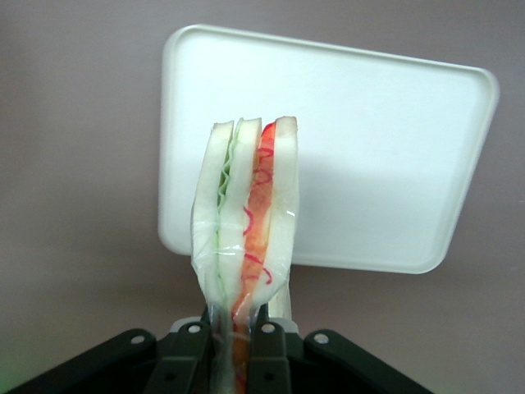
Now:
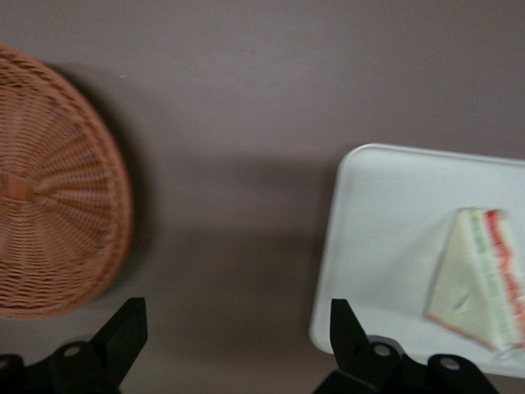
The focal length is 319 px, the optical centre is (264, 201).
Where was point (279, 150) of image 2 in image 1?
[106, 35]
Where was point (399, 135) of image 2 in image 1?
[226, 21]
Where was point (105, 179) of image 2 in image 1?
out of view
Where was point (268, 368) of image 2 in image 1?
[126, 275]
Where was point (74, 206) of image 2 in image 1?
out of view
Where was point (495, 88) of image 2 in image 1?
out of view
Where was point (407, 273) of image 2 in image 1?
hidden
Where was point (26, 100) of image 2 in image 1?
out of view
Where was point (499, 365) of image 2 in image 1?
[343, 260]
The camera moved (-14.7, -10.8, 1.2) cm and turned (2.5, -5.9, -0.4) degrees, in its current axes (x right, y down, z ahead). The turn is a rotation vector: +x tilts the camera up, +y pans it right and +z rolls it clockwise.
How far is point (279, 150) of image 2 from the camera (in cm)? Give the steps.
In image 1: (106, 35)
Lens distortion: small
Without the rotation = (106, 35) rotated by (-2.5, 5.9, 0.4) degrees = (149, 58)
Shift in x = 149 - 279 = -130 px
Pixels from centre = 149 - 264 = -115 px
Depth = (focal length · move right - pixels from centre · move ahead) / shift = (319 · (-14.7) - (-115) · 1.2) / (-130) = (-4689.3 - (-138)) / (-130) = -4551.3 / (-130) = 35.0 cm
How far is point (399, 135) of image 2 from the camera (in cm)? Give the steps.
In image 1: (226, 21)
Lens distortion: small
Without the rotation = (226, 21) rotated by (-2.5, 5.9, 0.4) degrees = (261, 40)
Shift in x = 261 - 399 = -138 px
Pixels from centre = 261 - 264 = -3 px
Depth = (focal length · move right - pixels from centre · move ahead) / shift = (319 · (-14.7) - (-3) · 1.2) / (-138) = (-4689.3 - (-3.6)) / (-138) = -4685.7 / (-138) = 34.0 cm
